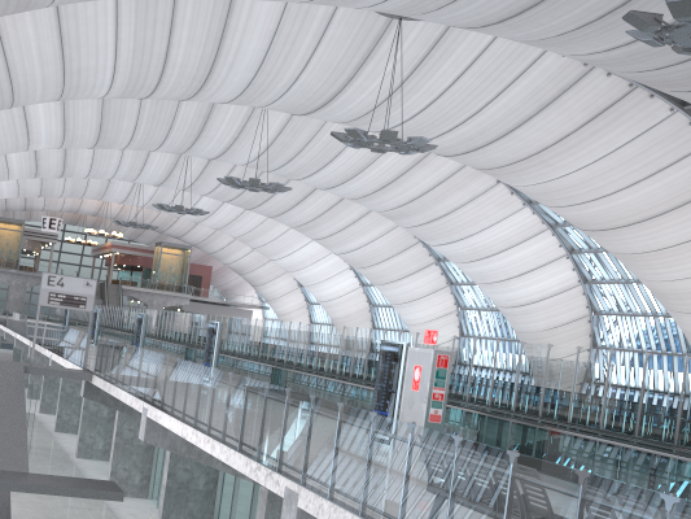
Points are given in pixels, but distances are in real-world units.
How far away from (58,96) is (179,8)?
826 centimetres

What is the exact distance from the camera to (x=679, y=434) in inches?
673

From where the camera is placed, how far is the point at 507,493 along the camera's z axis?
29.0ft

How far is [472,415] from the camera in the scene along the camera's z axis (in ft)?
65.3

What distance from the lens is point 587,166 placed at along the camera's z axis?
5250cm

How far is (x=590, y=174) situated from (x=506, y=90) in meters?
6.96

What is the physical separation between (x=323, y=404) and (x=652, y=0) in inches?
920

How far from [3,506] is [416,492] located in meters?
21.1

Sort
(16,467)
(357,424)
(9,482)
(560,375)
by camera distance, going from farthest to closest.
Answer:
1. (16,467)
2. (9,482)
3. (560,375)
4. (357,424)

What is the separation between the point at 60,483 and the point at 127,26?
23511mm

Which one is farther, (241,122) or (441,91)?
(241,122)

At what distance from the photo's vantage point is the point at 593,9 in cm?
3375

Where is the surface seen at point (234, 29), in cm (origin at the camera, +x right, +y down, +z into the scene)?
(-430, -879, 4440)

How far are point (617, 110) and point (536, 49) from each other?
5.09 m

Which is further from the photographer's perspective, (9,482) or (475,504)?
(9,482)

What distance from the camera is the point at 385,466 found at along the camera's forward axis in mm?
11073

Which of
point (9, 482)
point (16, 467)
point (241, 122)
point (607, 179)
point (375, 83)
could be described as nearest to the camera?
point (9, 482)

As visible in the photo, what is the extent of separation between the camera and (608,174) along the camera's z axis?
52586mm

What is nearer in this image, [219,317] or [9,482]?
[9,482]

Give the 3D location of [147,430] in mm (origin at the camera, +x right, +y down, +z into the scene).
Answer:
(-3984, 3428, 22745)

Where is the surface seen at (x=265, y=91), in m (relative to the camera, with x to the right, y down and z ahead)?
(-3.47, -7.16, 49.58)

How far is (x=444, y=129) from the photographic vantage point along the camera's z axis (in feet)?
170

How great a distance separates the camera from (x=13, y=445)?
25933 mm
